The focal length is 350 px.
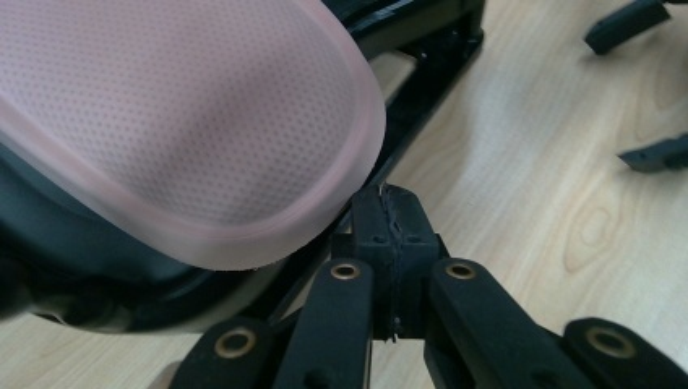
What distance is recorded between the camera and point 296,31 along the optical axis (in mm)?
117

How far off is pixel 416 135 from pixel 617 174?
0.403ft

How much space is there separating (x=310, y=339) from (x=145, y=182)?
78 millimetres

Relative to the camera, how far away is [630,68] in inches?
9.30

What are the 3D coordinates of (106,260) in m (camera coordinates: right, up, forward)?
(-0.078, -0.021, 0.115)

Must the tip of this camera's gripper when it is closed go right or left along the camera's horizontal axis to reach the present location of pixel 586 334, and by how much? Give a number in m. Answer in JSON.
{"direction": "right", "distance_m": 0.030}

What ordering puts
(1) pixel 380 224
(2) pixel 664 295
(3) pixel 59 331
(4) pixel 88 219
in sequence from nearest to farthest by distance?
(1) pixel 380 224
(4) pixel 88 219
(2) pixel 664 295
(3) pixel 59 331

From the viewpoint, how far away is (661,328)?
0.178 meters

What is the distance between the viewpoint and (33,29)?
0.104m

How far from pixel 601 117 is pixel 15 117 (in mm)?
291

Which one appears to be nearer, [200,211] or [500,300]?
[500,300]

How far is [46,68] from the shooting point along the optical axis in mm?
102

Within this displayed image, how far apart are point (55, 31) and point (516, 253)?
227 millimetres

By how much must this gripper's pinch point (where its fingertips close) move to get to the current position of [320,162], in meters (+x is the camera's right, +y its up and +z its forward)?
(-0.017, 0.018, 0.003)

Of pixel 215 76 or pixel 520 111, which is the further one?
pixel 520 111

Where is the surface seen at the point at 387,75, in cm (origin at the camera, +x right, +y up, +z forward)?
(3.3, 9.1, 26.8)

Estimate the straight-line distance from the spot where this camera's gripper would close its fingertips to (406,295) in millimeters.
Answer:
36

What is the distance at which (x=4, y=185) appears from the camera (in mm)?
108

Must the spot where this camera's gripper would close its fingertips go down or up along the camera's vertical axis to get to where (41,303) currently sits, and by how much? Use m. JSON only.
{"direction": "down", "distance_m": 0.022}

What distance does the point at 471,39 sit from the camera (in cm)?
25.1

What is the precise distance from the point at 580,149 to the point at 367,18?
0.528 ft

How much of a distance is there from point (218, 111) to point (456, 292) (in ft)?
0.284

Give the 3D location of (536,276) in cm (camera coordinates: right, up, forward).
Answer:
(10.8, -4.6, 19.7)

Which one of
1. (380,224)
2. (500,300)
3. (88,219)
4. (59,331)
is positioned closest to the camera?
(500,300)

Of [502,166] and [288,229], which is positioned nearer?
[288,229]

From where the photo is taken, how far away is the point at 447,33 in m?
0.255

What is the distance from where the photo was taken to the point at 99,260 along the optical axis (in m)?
0.114
